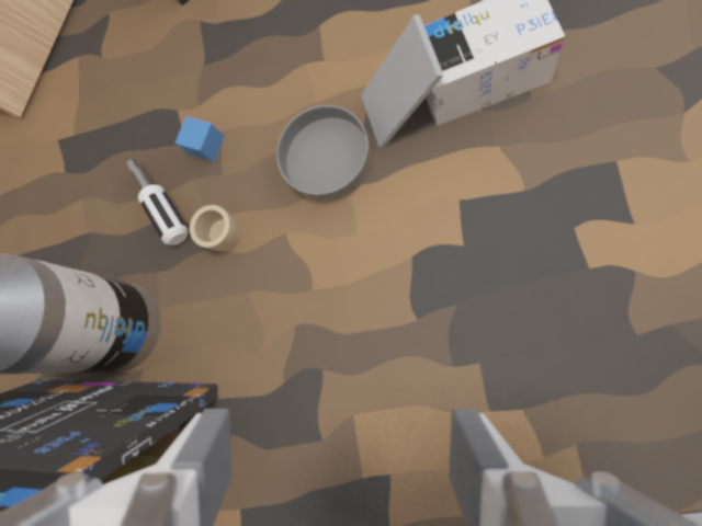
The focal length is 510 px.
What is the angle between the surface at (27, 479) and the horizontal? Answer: around 75°
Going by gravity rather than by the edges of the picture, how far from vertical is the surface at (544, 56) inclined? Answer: around 0°
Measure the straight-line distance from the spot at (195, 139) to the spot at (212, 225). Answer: around 63 mm
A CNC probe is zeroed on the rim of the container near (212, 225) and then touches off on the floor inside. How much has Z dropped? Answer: around 20 mm
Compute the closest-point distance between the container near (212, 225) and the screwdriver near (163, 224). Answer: around 11 mm
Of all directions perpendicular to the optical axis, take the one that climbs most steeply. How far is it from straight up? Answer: around 73°
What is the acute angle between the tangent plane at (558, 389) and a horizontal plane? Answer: around 0°
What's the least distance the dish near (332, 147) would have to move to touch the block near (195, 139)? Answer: around 55 mm
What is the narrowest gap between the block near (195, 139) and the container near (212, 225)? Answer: around 44 mm
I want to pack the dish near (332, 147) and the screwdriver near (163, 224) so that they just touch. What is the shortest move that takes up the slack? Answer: around 82 mm
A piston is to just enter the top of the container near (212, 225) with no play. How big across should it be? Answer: around 23 mm
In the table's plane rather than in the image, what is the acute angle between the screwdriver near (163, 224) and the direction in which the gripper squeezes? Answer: around 55°
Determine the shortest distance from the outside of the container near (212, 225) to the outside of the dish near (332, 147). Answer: around 47 mm
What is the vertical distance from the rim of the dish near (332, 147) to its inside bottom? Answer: around 16 mm
